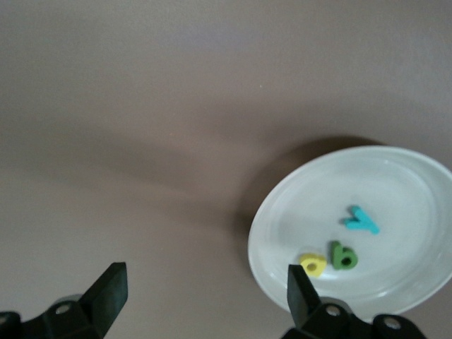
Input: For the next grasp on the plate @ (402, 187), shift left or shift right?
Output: right
